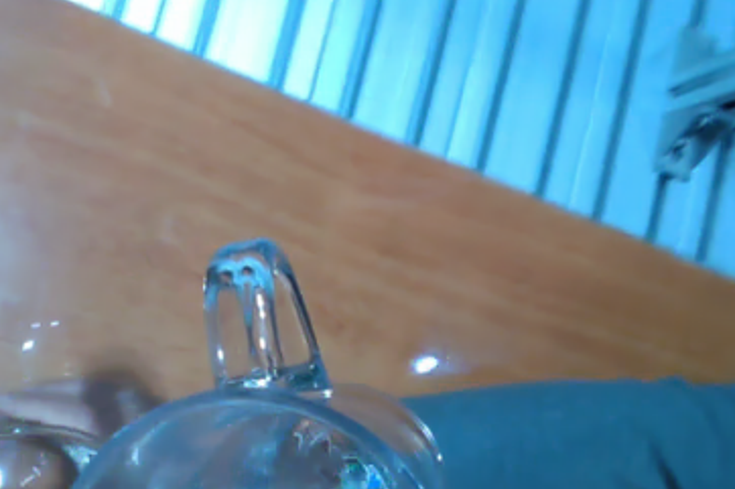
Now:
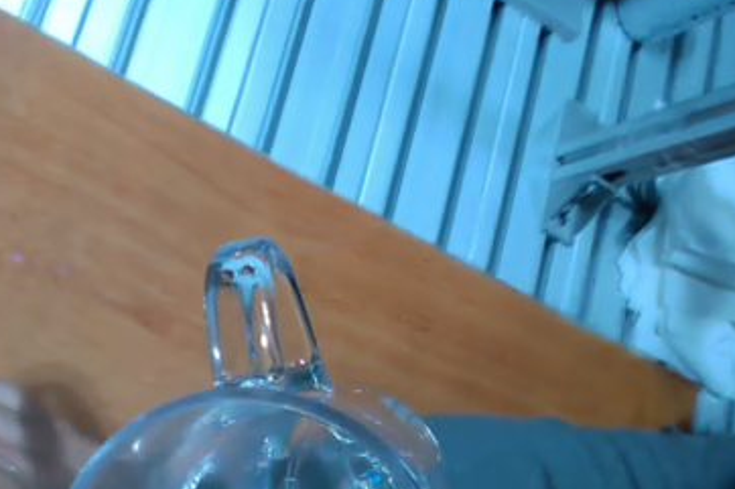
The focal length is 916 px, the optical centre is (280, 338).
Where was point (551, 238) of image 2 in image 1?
[665, 174]
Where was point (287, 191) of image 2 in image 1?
[372, 154]
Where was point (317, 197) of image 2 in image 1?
[404, 157]
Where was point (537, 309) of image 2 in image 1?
[648, 252]
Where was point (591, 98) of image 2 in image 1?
[710, 21]
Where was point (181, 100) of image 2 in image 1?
[263, 69]
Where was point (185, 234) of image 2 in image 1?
[271, 205]
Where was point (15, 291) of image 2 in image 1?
[111, 273]
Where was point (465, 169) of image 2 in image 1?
[565, 111]
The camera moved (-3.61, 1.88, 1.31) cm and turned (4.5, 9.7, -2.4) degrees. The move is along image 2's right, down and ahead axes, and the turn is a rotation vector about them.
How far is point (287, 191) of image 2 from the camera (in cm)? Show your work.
In image 1: (372, 154)
Lens distortion: small
Corrected for the turn = (372, 154) rotated by (-4.5, -9.7, 2.4) degrees = (222, 229)
Shift in x = 222 − 287 = -65 px
Pixels from centre = 222 − 280 = -58 px
Depth = (focal length × move right − pixels from centre × move ahead) ÷ shift = (916 × (-3.61) − (-58) × 1.31) ÷ (-65) = (-3306.76 − (-75.98)) ÷ (-65) = -3230.78 ÷ (-65) = 49.7 cm
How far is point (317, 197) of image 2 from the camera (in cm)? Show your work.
In image 1: (404, 157)
Lens distortion: small
Corrected for the turn = (404, 157) rotated by (-4.5, -9.7, 2.4) degrees = (253, 234)
Shift in x = 253 − 317 = -64 px
Pixels from centre = 253 − 280 = -27 px
Depth = (focal length × move right − pixels from centre × move ahead) ÷ shift = (916 × (-3.61) − (-27) × 1.31) ÷ (-64) = (-3306.76 − (-35.37)) ÷ (-64) = -3271.39 ÷ (-64) = 51.1 cm
